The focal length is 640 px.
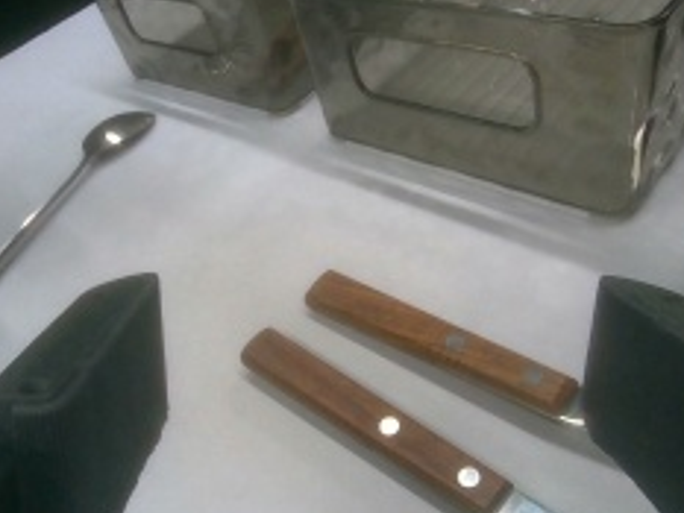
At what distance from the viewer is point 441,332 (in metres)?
0.204

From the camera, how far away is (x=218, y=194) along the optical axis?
30.6 cm

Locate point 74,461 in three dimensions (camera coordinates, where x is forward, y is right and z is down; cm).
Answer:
(6.5, -2.8, 2.2)

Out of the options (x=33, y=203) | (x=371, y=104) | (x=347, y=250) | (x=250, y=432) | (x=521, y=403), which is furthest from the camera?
(x=33, y=203)

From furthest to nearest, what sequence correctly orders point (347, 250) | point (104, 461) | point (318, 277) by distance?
1. point (347, 250)
2. point (318, 277)
3. point (104, 461)

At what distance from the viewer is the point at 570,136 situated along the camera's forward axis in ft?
0.723

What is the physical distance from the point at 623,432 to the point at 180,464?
0.503 feet

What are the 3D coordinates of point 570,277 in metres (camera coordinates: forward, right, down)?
(0.223, 0.079, 0.007)

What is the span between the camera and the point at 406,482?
18.4 centimetres

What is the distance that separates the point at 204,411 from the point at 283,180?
0.407 feet

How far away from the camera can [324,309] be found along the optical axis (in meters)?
0.229

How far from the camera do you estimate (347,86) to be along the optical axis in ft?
0.919

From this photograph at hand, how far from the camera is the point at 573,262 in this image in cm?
22.8

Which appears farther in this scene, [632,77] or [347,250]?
[347,250]

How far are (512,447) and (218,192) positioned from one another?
0.606 feet

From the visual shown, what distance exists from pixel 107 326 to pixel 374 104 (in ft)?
0.708

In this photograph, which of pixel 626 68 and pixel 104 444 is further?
pixel 626 68

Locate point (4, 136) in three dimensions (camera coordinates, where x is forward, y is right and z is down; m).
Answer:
(0.406, -0.219, -0.078)

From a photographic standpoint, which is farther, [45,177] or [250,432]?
[45,177]

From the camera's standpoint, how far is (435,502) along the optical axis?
0.584ft

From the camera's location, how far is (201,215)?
29.7cm

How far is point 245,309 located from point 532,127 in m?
0.125
